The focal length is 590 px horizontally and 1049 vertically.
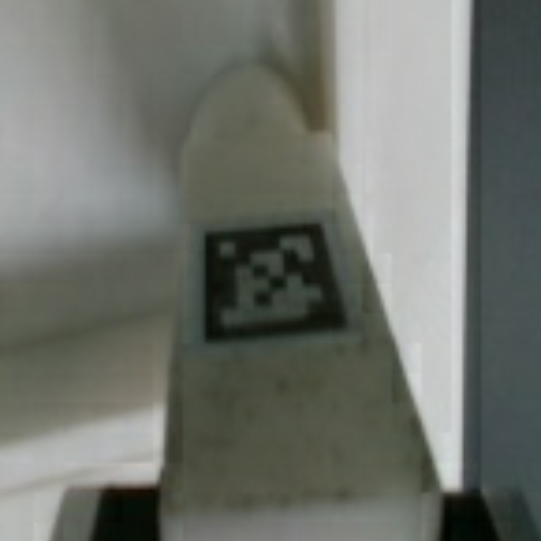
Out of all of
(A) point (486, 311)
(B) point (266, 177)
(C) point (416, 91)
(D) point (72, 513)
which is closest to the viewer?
(D) point (72, 513)

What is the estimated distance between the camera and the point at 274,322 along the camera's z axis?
0.268ft

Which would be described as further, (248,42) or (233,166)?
(248,42)

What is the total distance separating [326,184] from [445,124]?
0.124 feet

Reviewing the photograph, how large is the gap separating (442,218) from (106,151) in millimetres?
83

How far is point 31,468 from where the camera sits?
14.0 cm

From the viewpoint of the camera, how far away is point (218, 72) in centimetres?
14.7

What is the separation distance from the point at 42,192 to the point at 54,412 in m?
0.03

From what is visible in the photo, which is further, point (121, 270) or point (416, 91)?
point (121, 270)

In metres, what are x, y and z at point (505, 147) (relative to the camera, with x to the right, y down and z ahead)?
(0.063, -0.019, 0.160)

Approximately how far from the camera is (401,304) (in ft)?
0.45

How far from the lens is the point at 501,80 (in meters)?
0.15

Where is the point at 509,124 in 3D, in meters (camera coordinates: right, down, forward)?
(0.063, -0.022, 0.159)

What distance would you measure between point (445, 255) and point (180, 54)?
6.9 cm

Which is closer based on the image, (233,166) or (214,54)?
(233,166)

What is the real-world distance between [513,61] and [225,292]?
0.10 m

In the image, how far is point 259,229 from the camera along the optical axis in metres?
0.10

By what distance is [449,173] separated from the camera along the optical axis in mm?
129

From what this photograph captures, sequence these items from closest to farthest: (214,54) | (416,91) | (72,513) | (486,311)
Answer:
1. (72,513)
2. (416,91)
3. (214,54)
4. (486,311)

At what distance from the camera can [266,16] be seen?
0.14m

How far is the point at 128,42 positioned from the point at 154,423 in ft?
0.17

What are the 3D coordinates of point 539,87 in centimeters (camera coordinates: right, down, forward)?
(7.0, -2.7, 15.7)

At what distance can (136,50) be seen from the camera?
0.14m
